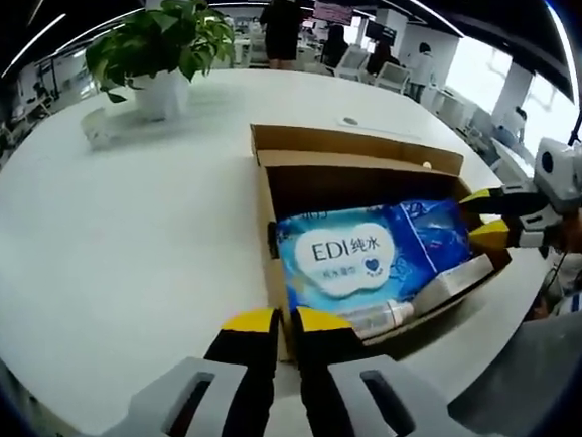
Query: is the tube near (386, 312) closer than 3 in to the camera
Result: No
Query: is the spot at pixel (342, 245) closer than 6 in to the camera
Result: No
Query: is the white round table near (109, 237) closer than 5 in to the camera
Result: No
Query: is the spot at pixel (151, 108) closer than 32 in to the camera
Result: Yes
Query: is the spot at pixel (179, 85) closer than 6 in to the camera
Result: No
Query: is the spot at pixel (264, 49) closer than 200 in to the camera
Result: Yes
